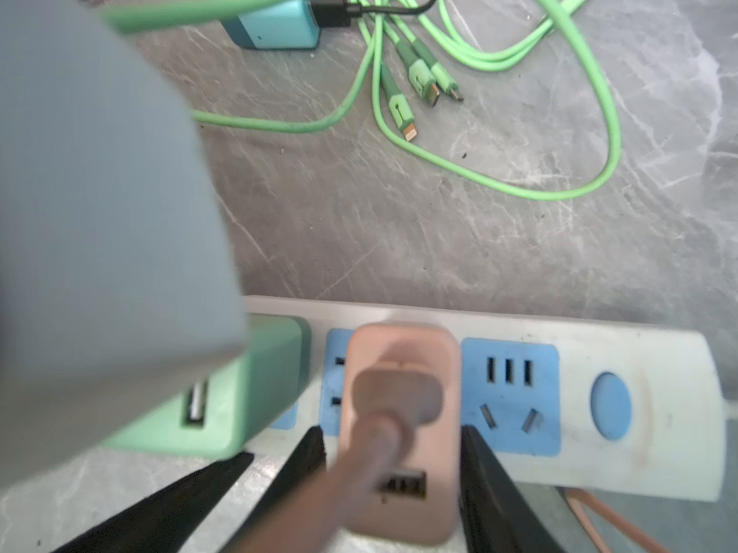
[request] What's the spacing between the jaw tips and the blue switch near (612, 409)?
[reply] ~76 mm.
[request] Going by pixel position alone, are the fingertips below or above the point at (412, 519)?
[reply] Above.
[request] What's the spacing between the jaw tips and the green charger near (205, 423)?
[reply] ~50 mm.
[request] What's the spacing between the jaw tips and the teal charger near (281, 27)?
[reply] ~173 mm.
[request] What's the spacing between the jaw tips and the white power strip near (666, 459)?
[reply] ~91 mm.
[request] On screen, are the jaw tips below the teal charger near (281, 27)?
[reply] Yes.
